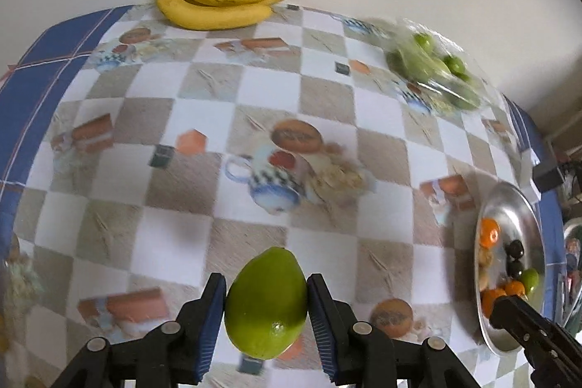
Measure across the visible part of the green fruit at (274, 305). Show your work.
Real size ≈ 3.7 cm
Opposite edges: (231, 285), (305, 320)
Size in the image = √((305 - 231)² + (320 - 285)²) = 82 px
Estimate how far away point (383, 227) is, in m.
0.230
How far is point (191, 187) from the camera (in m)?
0.226
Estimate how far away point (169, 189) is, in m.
0.223
